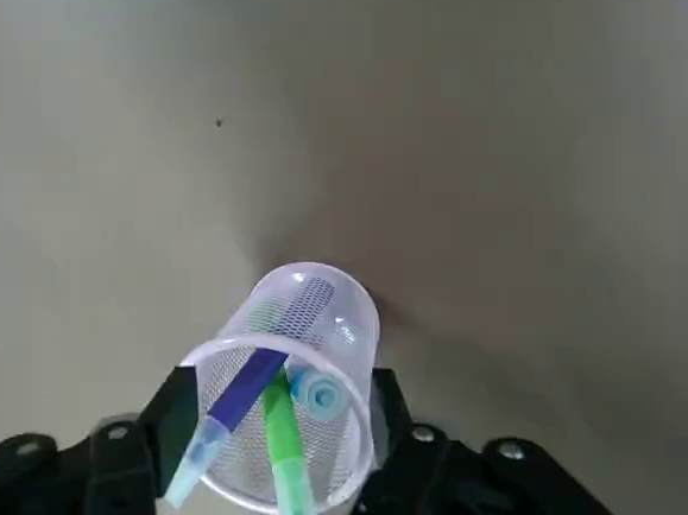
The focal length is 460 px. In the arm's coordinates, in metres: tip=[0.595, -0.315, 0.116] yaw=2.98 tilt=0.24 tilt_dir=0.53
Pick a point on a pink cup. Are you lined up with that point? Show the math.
Pink cup: pixel (346, 316)
Going straight down, the gripper lands at: (306, 337)
Offset right in the image ~ 0.012 m
Offset up in the image ~ -0.006 m (as if seen from straight overhead; perspective puts the point's pixel above the landing spot)
Image right, in the arm's axes = (cos(yaw), sin(yaw)) = (cos(2.98), sin(2.98)) = (-0.987, 0.161)
Image up, in the arm's axes = (-sin(yaw), cos(yaw)) = (-0.161, -0.987)
Move = offset right * image right + offset up * image up = 0.012 * (-0.987, 0.161) + (-0.006) * (-0.161, -0.987) = (-0.011, 0.008) m
Target = tip + move = (0.595, -0.315) + (-0.011, 0.008) = (0.584, -0.307) m
Length of the move = sqrt((-0.011)**2 + 0.008**2) = 0.014 m
Lined up (within 0.02 m)? 0.014 < 0.02, so yes
